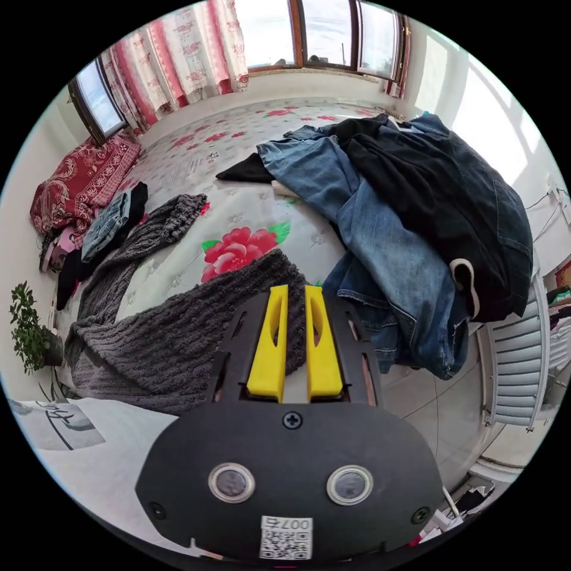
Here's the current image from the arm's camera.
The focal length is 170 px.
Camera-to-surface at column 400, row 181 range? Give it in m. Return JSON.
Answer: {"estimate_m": 0.272}
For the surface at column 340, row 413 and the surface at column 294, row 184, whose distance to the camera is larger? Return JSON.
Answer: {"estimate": "surface at column 294, row 184"}
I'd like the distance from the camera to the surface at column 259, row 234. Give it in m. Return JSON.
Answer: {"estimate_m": 0.458}
